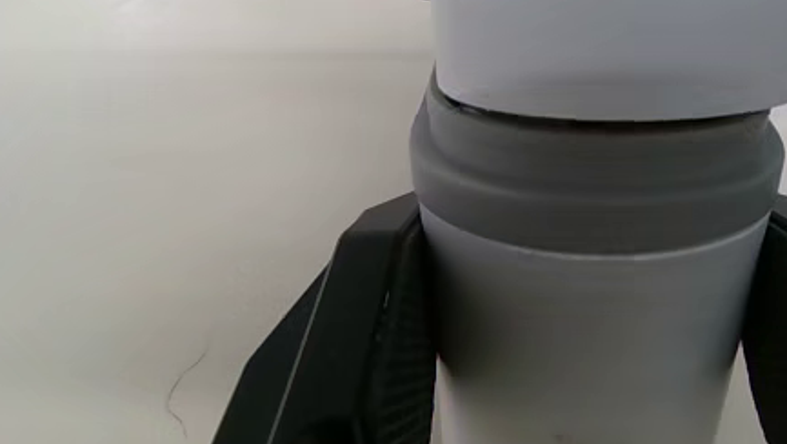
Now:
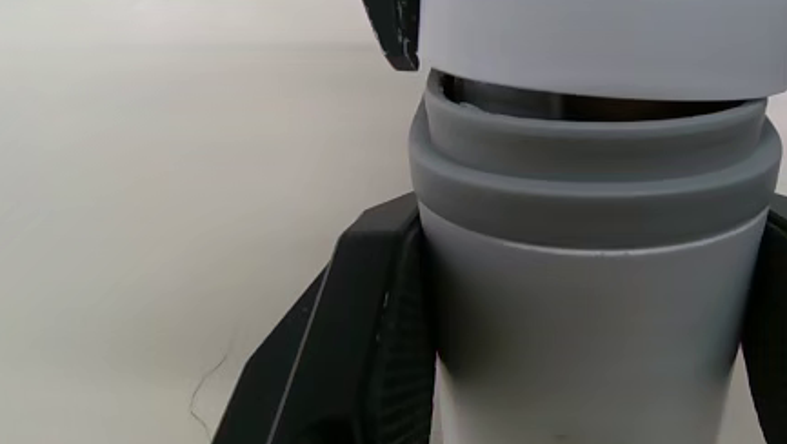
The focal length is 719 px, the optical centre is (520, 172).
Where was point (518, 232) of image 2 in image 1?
moved
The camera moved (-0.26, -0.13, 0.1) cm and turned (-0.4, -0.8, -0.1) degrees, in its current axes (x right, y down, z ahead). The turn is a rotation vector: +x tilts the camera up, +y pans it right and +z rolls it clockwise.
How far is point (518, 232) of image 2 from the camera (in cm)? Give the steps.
Match in image 1: it moved, so can't triangulate
Depth by eye: about 7.0 cm
